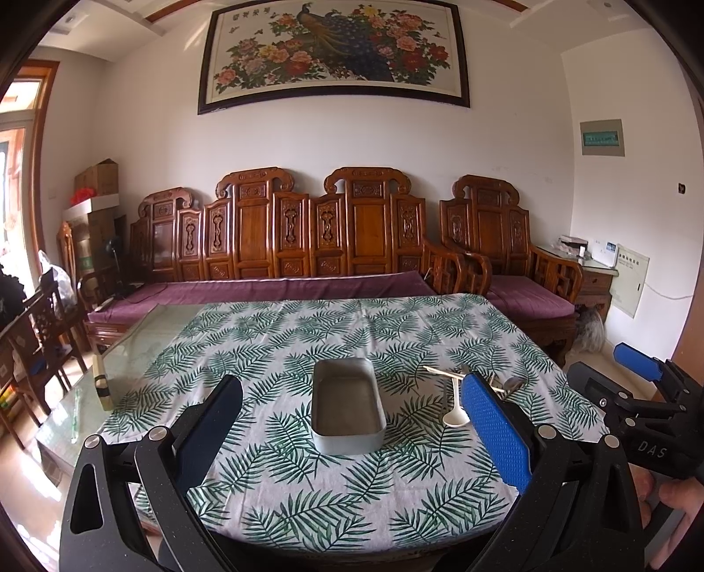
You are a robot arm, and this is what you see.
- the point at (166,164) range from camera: 1406 mm
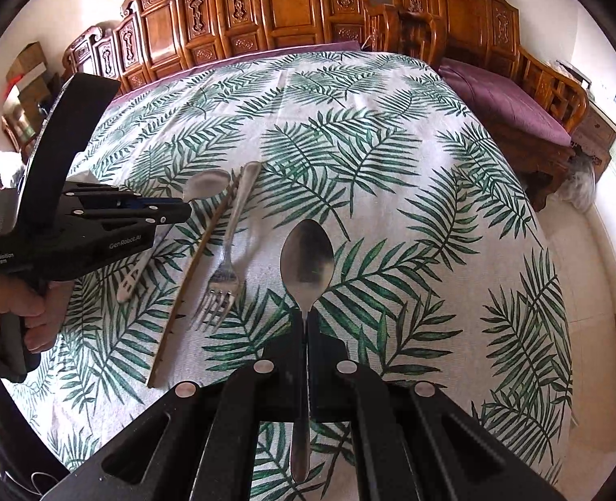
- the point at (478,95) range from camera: 503 mm
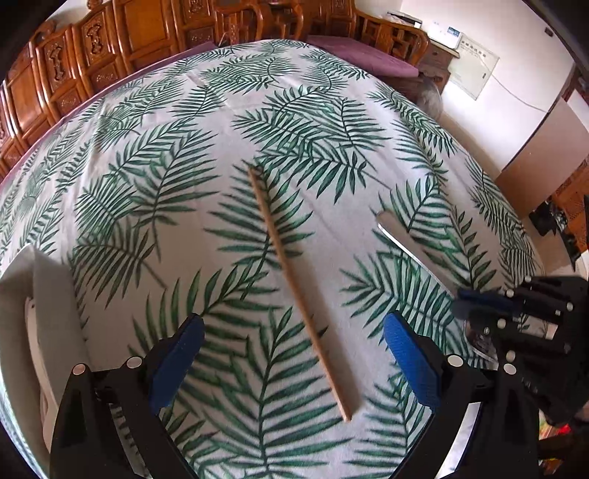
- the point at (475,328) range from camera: 120 mm
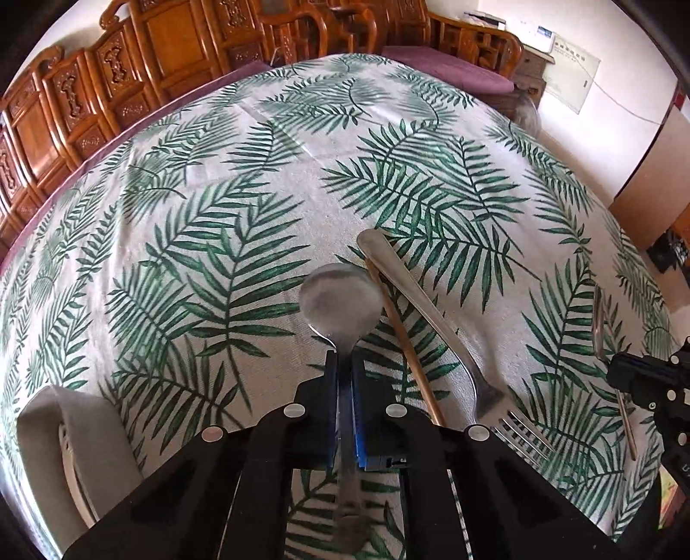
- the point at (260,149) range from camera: 222 mm
